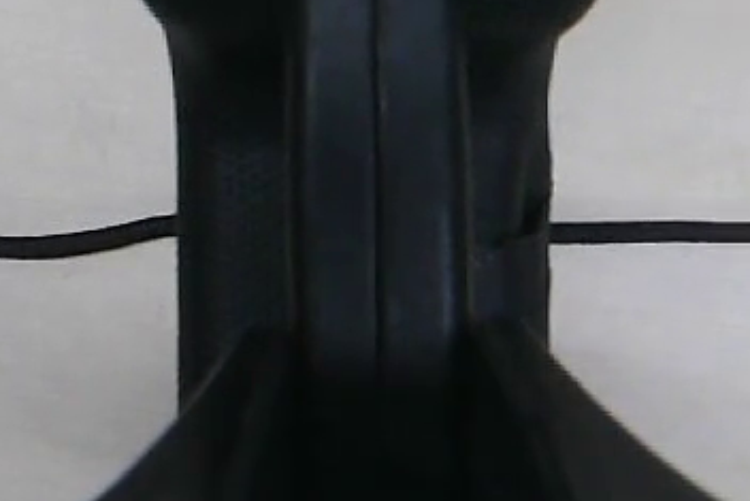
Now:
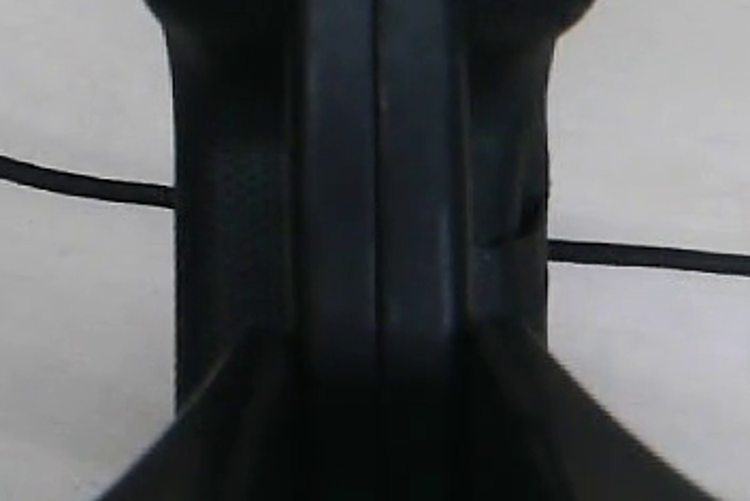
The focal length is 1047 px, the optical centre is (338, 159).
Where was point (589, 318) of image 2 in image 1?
[594, 299]
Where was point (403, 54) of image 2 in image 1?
moved
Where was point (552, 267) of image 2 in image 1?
[556, 254]
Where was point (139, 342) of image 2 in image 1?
[151, 357]
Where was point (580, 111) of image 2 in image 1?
[573, 92]
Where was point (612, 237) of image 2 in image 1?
[615, 215]
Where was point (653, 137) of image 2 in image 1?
[648, 111]
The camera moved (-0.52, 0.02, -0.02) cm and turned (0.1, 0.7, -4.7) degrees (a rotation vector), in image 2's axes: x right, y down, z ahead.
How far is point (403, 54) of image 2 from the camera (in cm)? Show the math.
Same point in image 1: it moved, so can't triangulate
Depth ≈ 11.2 cm
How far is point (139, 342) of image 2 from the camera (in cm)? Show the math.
Same point in image 1: (151, 357)
Lens distortion: small
Without the rotation = (151, 357) rotated by (-0.1, -0.7, 4.7) degrees = (122, 343)
Parallax in x = 122 − 139 = -17 px
Pixels from centre = 122 − 338 = -216 px
Depth = (focal length × move right − pixels from centre × move ahead) ÷ parallax = (1047 × (-0.52) − (-216) × (-0.02)) ÷ (-17) = (-544.44 − 4.32) ÷ (-17) = -548.76 ÷ (-17) = 32.3 cm
